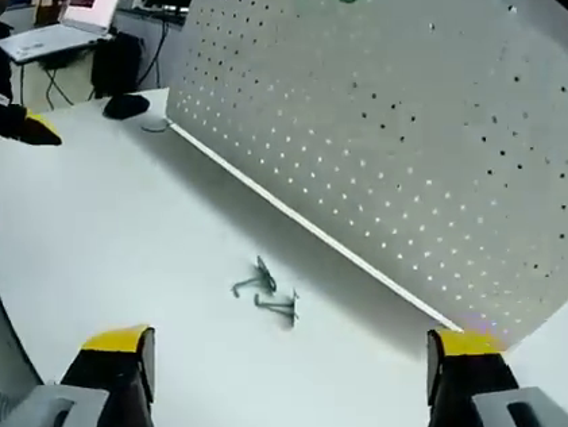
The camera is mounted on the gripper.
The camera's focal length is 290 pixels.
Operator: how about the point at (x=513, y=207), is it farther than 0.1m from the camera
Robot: Yes
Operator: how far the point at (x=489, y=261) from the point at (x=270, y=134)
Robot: 0.332m
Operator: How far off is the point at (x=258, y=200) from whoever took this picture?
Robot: 0.420m
